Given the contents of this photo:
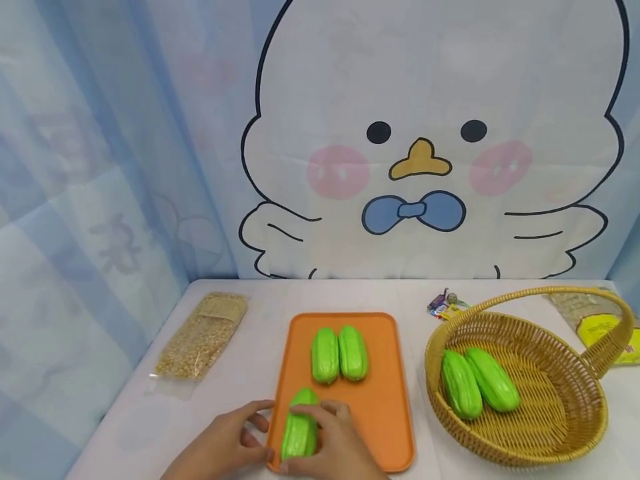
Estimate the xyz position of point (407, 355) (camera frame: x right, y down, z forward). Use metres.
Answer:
(0.163, 0.236, 0.586)

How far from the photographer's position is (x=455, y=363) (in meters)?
0.516

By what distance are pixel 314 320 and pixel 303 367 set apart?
0.114 m

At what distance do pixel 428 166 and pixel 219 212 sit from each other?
1.400 feet

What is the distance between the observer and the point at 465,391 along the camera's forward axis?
1.557ft

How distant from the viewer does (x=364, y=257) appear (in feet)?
2.429

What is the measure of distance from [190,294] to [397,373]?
0.490 metres

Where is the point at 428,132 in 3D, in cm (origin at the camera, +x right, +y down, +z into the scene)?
(19.2, -21.2, 56.0)

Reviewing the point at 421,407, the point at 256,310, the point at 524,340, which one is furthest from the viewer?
the point at 256,310

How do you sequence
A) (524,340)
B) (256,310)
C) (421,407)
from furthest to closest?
(256,310)
(524,340)
(421,407)

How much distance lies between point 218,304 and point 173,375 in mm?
166

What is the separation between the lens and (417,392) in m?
0.529

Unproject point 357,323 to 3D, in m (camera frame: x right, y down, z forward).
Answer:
(0.079, 0.190, 0.663)

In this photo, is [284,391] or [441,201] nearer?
[284,391]

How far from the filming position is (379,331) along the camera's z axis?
0.637 m

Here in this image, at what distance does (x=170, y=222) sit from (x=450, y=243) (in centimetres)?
61.0

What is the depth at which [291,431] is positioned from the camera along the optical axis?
18.20 inches

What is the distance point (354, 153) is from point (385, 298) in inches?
14.40

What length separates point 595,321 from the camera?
56.9cm

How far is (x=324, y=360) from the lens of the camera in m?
0.553

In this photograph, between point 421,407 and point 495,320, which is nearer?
point 421,407

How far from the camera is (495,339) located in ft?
1.905
